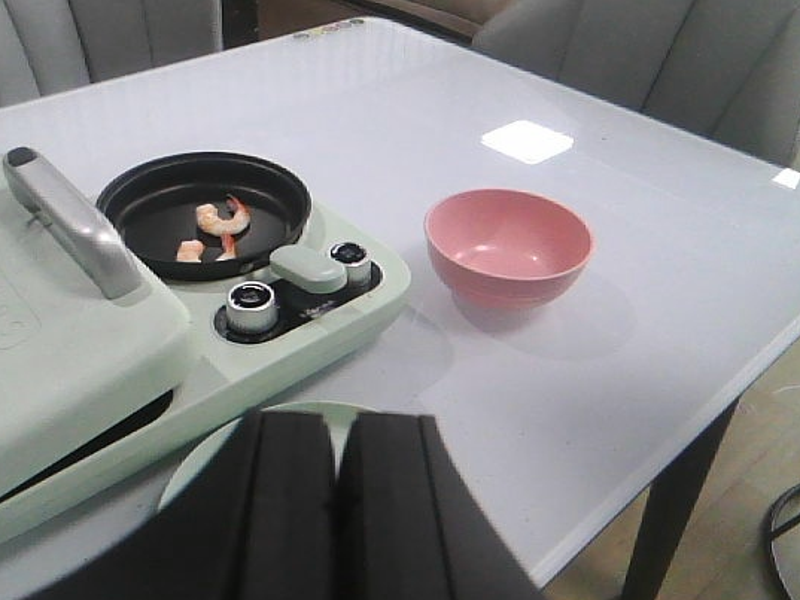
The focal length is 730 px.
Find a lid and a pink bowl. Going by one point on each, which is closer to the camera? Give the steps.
Lid: at (3, 361), depth ≈ 39.4 cm
Pink bowl: at (510, 249), depth ≈ 63.9 cm
Depths: 39.4 < 63.9
Answer: lid
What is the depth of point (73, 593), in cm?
6.8
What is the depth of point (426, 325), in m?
0.594
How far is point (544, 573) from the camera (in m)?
0.425
